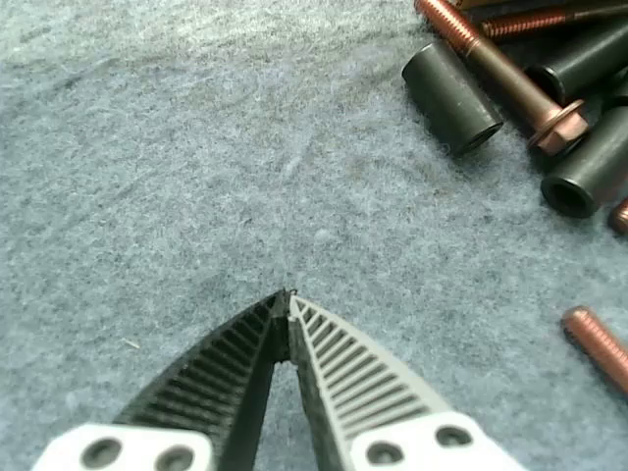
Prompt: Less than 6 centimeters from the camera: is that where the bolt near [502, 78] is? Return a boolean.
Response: false

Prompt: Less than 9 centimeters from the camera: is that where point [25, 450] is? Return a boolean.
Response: false

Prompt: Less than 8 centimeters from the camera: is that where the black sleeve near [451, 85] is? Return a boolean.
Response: false

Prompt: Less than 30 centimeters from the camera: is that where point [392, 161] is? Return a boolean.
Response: true

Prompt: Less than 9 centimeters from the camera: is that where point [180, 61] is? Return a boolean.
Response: false

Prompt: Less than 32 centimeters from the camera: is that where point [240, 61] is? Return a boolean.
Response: true

